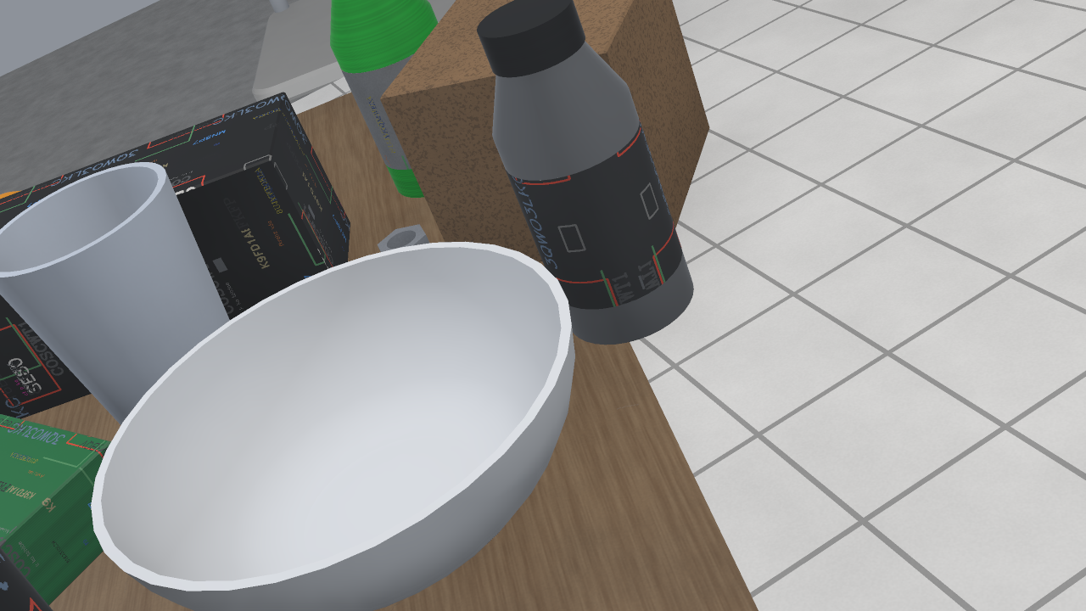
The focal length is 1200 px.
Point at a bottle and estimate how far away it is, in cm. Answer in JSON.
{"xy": [583, 174], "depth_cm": 36.0}
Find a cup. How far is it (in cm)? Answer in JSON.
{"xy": [112, 282], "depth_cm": 38.6}
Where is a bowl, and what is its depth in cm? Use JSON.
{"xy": [344, 434], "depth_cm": 39.4}
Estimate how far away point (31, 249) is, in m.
0.425
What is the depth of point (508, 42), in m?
0.345
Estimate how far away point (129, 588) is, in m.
0.377
